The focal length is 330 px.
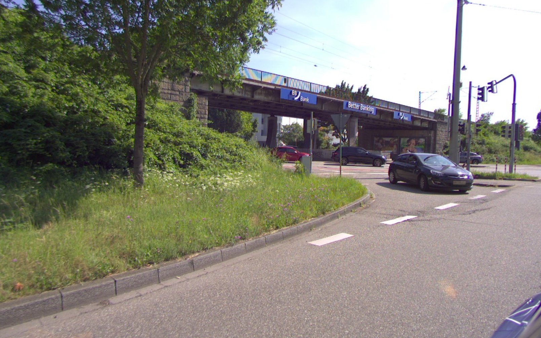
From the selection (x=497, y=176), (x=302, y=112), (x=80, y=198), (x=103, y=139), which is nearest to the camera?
(x=80, y=198)

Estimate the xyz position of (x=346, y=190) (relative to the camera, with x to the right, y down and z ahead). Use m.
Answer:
(2.14, 0.57, 9.75)

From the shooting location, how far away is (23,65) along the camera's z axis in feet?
38.3

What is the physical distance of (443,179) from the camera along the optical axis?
42.5 feet

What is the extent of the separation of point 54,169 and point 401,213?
8527 mm

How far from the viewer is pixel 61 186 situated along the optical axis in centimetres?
747

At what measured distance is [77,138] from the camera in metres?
9.72

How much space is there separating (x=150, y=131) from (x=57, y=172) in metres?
4.24

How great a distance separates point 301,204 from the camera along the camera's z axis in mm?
7592

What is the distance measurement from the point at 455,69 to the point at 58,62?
21777 millimetres

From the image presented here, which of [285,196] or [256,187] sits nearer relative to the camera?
[285,196]

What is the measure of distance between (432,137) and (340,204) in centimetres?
5083

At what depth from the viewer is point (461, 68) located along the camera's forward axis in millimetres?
21067

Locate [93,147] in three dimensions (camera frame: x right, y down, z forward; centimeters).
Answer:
(-511, -59, 928)

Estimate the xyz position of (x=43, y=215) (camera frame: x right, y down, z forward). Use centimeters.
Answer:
(-379, 75, 538)

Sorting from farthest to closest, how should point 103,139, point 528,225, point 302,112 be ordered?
point 302,112 > point 103,139 > point 528,225

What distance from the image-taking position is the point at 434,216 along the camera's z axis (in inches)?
328

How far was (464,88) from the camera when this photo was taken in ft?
69.4

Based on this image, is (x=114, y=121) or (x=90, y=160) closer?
(x=90, y=160)

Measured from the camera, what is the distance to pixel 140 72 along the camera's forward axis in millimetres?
7533

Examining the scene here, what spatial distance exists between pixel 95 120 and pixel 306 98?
23.2 meters

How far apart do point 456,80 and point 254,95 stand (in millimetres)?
14615

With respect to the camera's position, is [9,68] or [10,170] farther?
[9,68]
